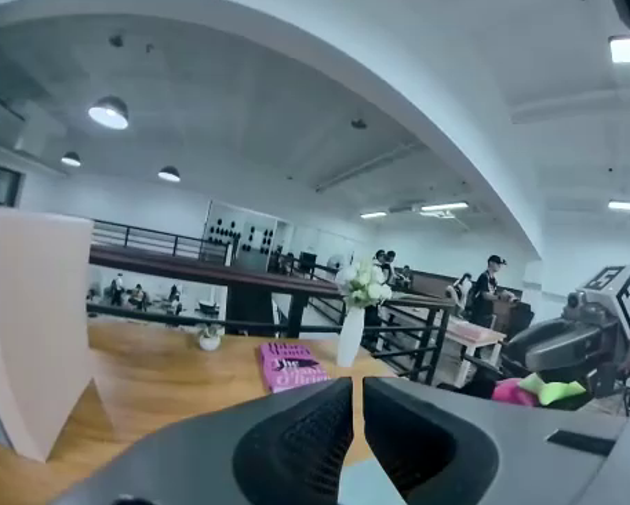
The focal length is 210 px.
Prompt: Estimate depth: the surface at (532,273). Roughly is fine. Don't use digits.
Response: two hundred seventy-five centimetres

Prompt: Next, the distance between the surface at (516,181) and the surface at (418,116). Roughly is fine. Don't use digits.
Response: one hundred ninety-two centimetres

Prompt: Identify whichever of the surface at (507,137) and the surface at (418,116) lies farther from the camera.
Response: the surface at (507,137)

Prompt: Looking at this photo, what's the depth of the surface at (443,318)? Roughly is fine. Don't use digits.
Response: one hundred forty centimetres

